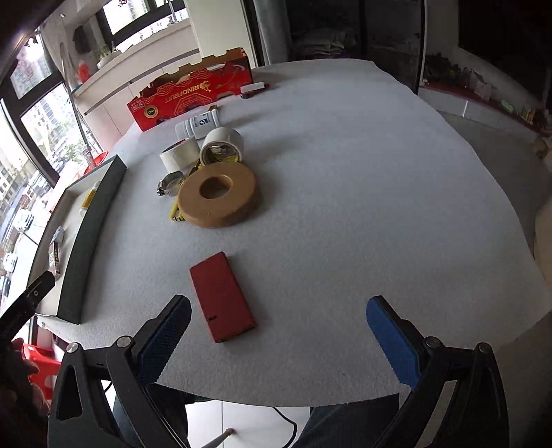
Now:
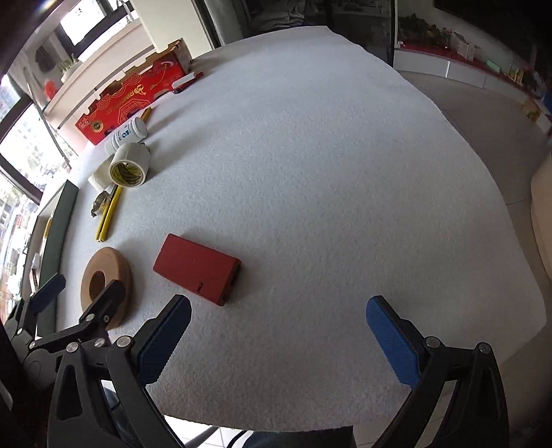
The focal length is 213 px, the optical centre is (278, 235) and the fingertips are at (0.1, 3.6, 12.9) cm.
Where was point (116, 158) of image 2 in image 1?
[216, 137]
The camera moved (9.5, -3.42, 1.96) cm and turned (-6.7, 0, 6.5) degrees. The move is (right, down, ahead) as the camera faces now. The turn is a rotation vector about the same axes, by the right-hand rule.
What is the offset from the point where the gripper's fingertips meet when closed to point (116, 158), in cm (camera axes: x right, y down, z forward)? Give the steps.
Match in image 1: (216, 137)
Lens distortion: too large to triangulate
Depth by eye ≈ 16.9 cm
Right of the camera ≈ -17.5 cm
Down from the camera ≈ -8.4 cm
Offset = (right, down, depth) - fingertips = (-17.5, -8.4, 16.9) - (0.1, 3.6, 12.9) = (-17.6, -12.0, 4.0) cm
Between the fingers? no
